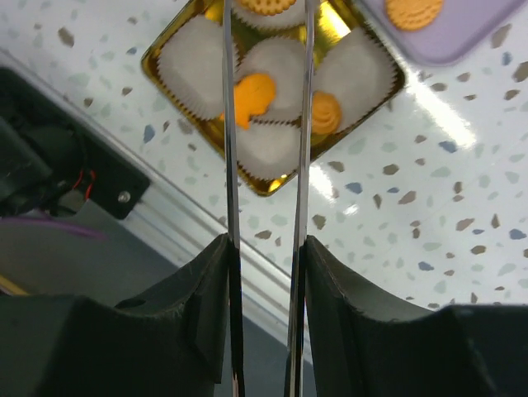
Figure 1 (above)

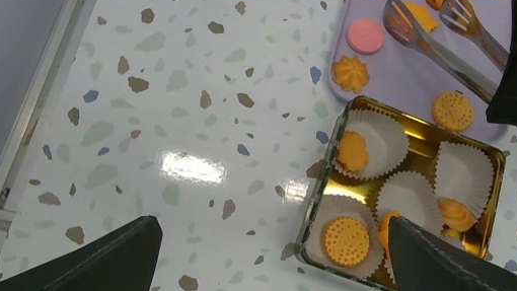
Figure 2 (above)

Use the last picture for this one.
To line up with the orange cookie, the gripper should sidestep right.
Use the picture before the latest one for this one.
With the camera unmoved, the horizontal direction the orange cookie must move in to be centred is left.
